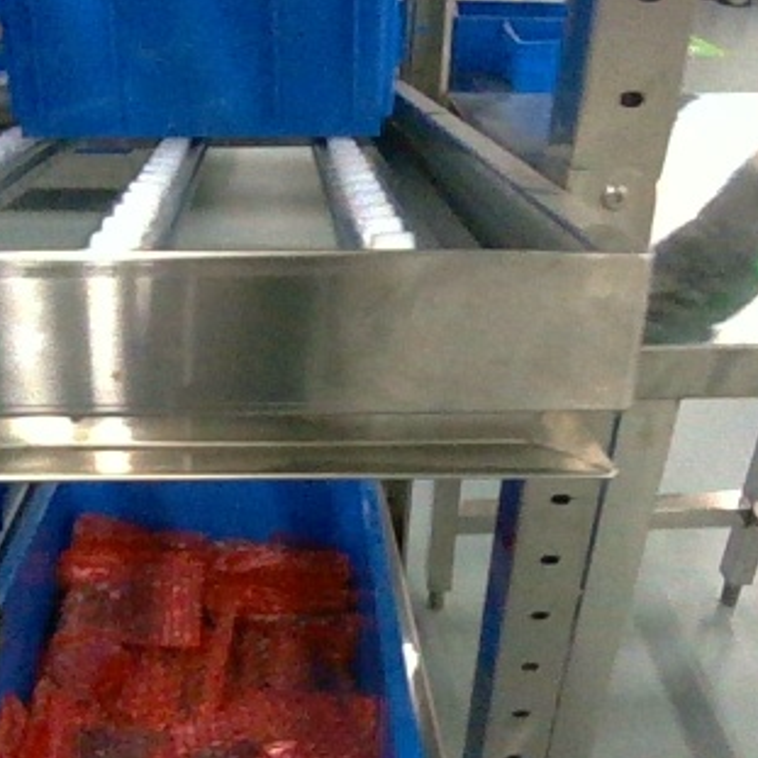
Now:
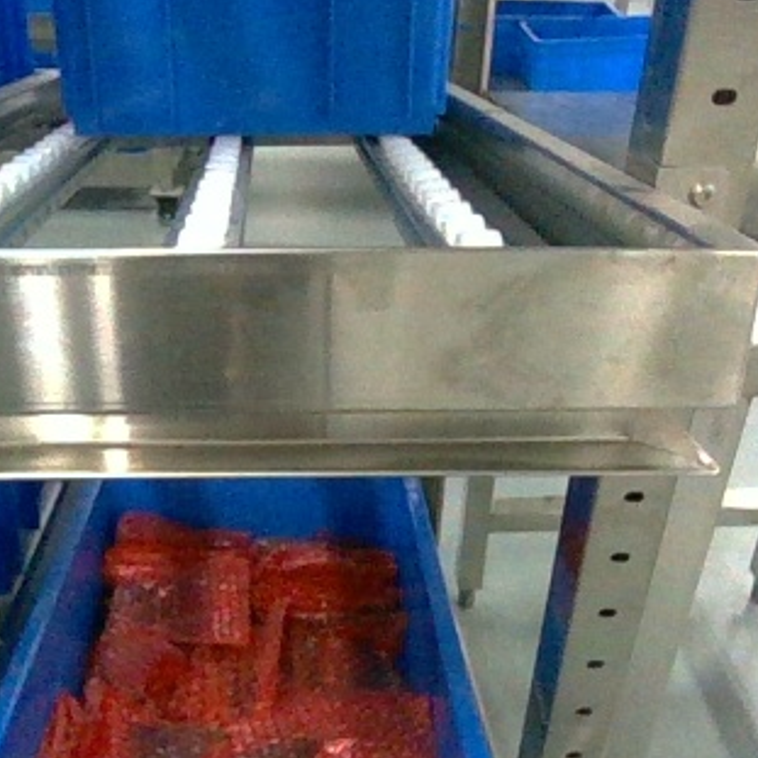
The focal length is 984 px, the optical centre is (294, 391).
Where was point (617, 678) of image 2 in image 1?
[553, 681]
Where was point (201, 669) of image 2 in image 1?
[149, 670]
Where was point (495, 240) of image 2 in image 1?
[406, 242]
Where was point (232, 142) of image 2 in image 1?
[178, 144]
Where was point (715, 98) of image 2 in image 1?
[622, 101]
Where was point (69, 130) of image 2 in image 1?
[17, 132]
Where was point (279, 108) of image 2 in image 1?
[225, 110]
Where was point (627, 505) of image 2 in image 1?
[555, 508]
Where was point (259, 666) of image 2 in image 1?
[208, 668]
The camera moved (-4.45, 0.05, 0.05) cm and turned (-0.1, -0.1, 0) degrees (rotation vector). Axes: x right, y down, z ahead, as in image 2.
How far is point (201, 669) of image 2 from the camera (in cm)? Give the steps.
In image 1: (149, 670)
Lens distortion: small
Corrected for the turn = (149, 670) rotated by (0.1, 0.1, 0) degrees = (151, 668)
Parallax in x = 151 - 201 = -50 px
Pixels from centre = 151 - 294 = -143 px
Depth = (focal length * move right - pixels from centre * move ahead) / parallax = (984 * (-4.45) - (-143) * 0.05) / (-50) = (-4378.8 - (-7.15)) / (-50) = -4371.65 / (-50) = 87.4 cm
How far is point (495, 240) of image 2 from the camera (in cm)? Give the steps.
In image 1: (406, 242)
Lens distortion: small
Corrected for the turn = (406, 242) rotated by (0.1, 0.1, 0) degrees = (408, 240)
Parallax in x = 408 - 495 = -87 px
Pixels from centre = 408 - 294 = 114 px
Depth = (focal length * move right - pixels from centre * move ahead) / parallax = (984 * (-4.45) - 114 * 0.05) / (-87) = (-4378.8 - 5.7) / (-87) = -4384.5 / (-87) = 50.4 cm
